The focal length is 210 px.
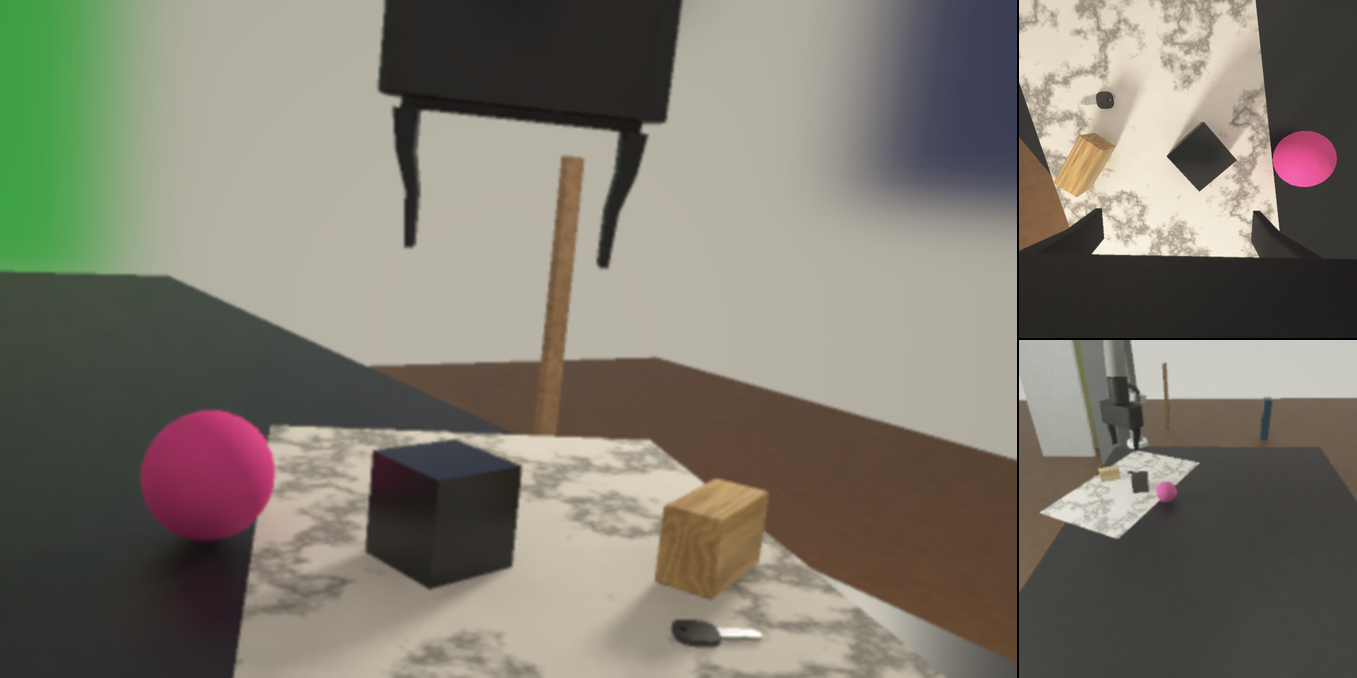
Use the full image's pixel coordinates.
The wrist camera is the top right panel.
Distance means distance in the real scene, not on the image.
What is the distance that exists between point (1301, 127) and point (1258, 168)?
7.6 cm

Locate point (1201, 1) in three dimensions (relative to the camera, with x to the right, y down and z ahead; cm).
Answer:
(1.6, -19.6, 24.7)

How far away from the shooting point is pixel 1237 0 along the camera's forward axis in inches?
9.71

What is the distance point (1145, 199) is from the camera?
0.304 meters

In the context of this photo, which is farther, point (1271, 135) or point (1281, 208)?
point (1281, 208)

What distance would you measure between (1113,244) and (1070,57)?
0.261 meters

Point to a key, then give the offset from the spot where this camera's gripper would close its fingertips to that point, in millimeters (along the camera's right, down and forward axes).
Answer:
[1101,100], offset (-104, -124, 133)

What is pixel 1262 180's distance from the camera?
295 mm

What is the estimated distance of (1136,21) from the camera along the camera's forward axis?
0.253m

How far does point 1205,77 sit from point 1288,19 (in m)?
0.117

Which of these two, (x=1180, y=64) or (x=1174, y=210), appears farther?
(x=1174, y=210)

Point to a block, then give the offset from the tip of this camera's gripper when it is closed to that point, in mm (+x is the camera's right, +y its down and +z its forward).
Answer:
[1201,156], offset (21, -50, 95)

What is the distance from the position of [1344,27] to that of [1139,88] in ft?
0.847

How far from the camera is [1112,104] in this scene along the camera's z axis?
0.891 feet

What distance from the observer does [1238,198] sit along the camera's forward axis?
30.2 centimetres

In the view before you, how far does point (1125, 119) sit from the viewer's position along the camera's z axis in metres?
0.279

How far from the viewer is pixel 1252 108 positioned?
0.274m

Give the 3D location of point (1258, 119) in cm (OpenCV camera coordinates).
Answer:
(9.2, -6.5, 27.7)

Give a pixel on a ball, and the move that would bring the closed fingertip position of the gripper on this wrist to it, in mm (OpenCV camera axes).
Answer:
(1304, 159), offset (131, -47, 86)
